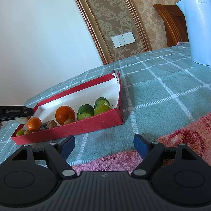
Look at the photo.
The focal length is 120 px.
Operator: How far is the spot at pixel (172, 61) from the pink towel near (203, 133) (meters)? Return JSON.
Robot: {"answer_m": 0.326}
Operator: Which of the spot at pixel (120, 25) and the pink towel near (203, 133) is at the greater distance from the camera? Return JSON.
Robot: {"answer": "spot at pixel (120, 25)"}
Operator: What's the range from the camera to the spot at pixel (99, 88) (meters)? Return JSON.
Robot: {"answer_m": 0.346}
